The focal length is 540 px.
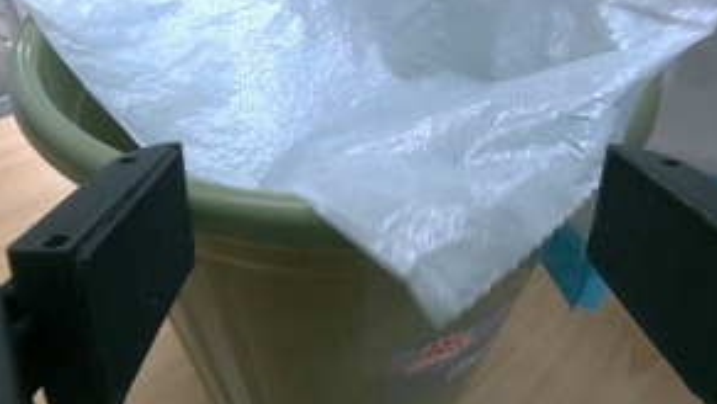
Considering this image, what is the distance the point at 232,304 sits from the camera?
166 millimetres

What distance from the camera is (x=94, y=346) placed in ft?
0.232

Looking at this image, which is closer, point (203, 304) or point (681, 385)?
point (203, 304)

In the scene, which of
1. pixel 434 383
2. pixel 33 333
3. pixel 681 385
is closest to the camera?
pixel 33 333

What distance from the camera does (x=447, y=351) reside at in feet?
0.641

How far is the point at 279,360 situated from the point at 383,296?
0.053m

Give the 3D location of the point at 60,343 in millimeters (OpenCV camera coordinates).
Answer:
(-39, 19, 71)

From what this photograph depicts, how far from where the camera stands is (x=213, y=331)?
0.187m

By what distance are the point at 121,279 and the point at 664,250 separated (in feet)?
0.283

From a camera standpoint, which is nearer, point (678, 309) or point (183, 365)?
point (678, 309)

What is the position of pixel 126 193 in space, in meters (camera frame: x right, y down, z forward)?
(-0.035, -0.001, 0.081)

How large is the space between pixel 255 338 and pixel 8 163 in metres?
0.360

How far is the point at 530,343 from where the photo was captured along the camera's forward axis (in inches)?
12.67

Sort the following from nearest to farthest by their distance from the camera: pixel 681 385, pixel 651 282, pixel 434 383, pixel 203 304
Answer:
pixel 651 282 → pixel 203 304 → pixel 434 383 → pixel 681 385

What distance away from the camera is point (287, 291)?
0.154 meters

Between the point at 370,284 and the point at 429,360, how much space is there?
61 mm

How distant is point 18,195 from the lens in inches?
15.84

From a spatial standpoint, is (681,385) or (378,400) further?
(681,385)

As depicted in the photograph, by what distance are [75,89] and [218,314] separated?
0.325ft

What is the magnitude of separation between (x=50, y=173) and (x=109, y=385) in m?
0.409

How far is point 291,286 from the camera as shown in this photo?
0.498ft

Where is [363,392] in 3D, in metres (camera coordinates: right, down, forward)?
(0.002, 0.072, 0.204)

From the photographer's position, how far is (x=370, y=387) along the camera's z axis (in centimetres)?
20.1
